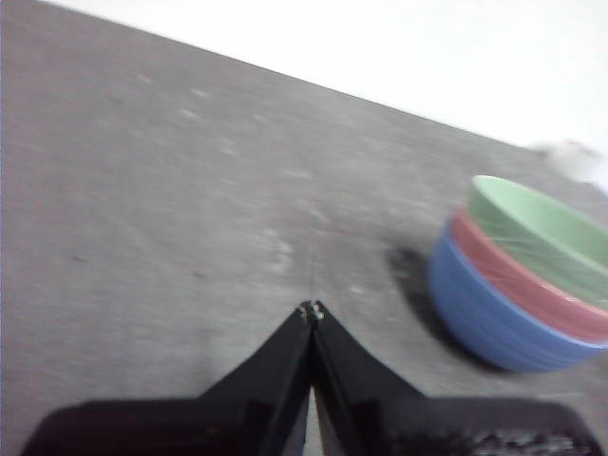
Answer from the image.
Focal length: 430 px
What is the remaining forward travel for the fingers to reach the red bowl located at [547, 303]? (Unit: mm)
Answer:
~124mm
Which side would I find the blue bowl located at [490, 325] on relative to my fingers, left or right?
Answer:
right
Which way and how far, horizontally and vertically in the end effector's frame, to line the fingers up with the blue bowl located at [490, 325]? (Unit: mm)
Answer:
right 123mm, down 94mm
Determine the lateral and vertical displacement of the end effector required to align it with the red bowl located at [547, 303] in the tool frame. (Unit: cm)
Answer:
right 14.9cm, down 6.8cm
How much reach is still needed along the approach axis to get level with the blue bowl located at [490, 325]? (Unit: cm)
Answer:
~14.0cm
